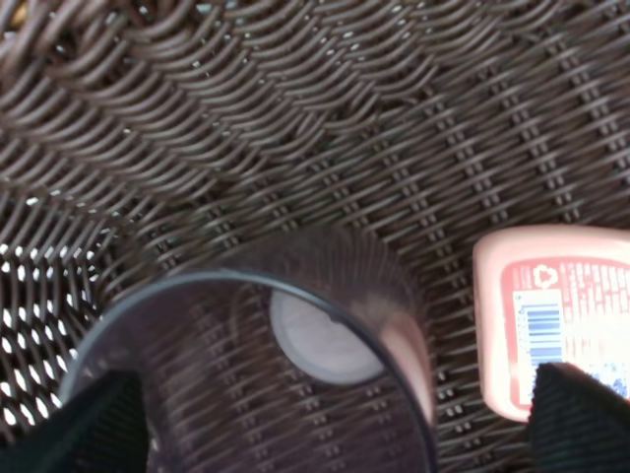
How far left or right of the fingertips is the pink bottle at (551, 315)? 2.3 inches right
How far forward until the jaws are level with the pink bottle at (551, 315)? around 1.4 inches
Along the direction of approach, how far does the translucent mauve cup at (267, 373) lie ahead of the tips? around 2.8 inches
